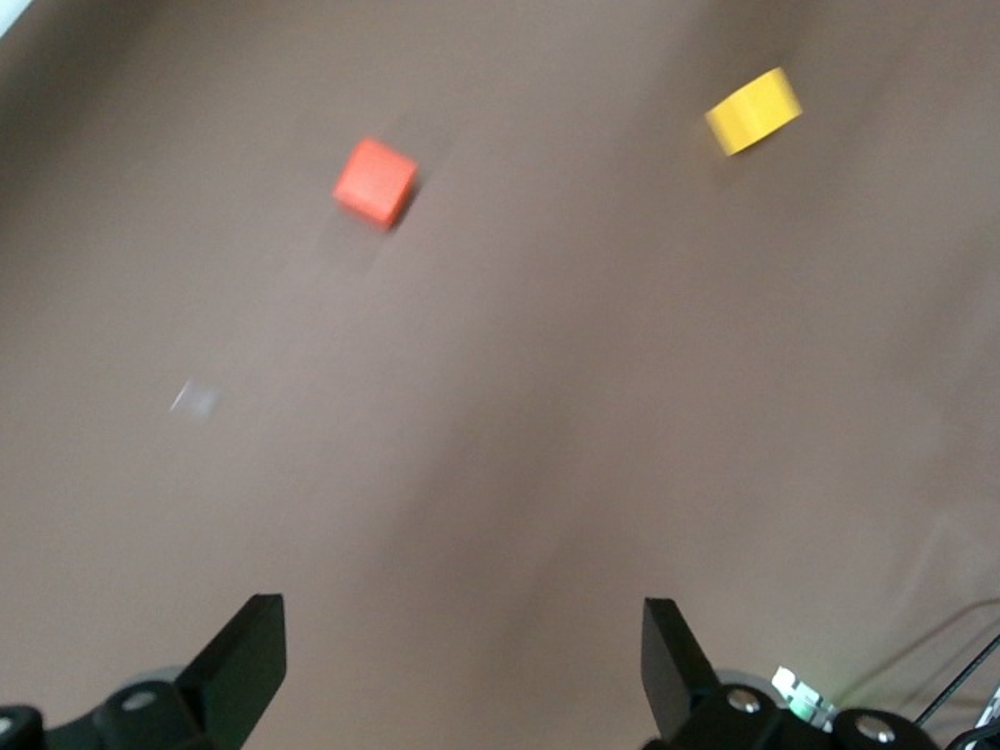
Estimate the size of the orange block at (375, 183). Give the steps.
Actual size ≈ 5.8 cm
Opposite edges: (359, 213), (393, 151)
Apparent size = √((393 − 359)² + (213 − 151)²) = 71 px
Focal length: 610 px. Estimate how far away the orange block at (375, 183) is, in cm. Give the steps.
Distance = focal length × actual size ÷ apparent size = 610 × 5.8 ÷ 71 = 49.8 cm
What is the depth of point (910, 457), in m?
0.664
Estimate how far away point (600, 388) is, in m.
0.595
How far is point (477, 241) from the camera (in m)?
0.566
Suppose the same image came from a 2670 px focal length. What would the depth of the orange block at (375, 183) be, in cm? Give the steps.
Distance = focal length × actual size ÷ apparent size = 2670 × 5.8 ÷ 71 = 218.1 cm
